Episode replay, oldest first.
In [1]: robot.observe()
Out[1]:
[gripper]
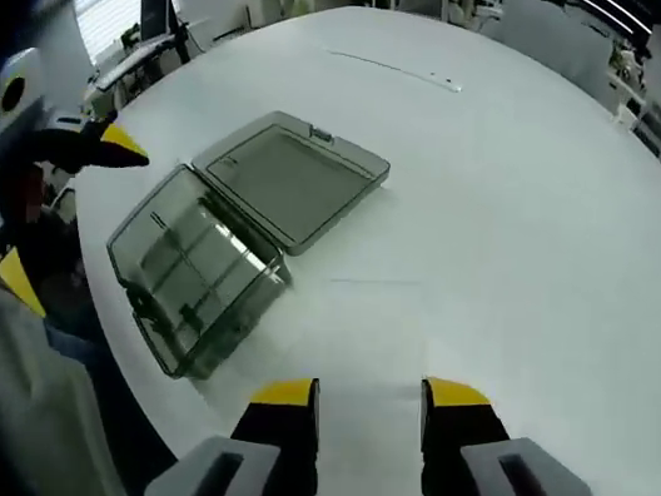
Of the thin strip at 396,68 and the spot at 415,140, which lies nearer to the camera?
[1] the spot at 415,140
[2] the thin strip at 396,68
[1] the spot at 415,140
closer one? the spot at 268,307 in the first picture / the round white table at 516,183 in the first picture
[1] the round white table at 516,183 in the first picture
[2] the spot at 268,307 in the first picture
[2] the spot at 268,307 in the first picture
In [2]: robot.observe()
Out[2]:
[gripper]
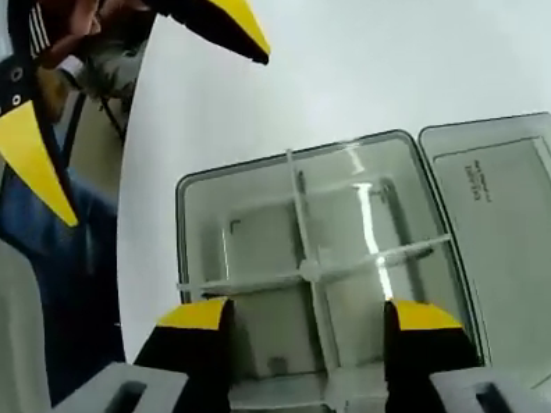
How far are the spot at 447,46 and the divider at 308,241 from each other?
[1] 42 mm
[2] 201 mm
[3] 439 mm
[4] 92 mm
[2] 201 mm
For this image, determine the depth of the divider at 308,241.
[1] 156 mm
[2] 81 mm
[1] 156 mm
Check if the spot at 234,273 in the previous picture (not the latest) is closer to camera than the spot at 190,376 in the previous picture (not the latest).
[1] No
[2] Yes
[1] No
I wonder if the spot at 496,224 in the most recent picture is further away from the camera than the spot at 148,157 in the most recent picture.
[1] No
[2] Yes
[1] No
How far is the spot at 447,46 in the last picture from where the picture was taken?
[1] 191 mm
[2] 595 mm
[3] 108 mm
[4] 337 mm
[1] 191 mm
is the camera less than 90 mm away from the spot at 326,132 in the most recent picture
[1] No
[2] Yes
[1] No
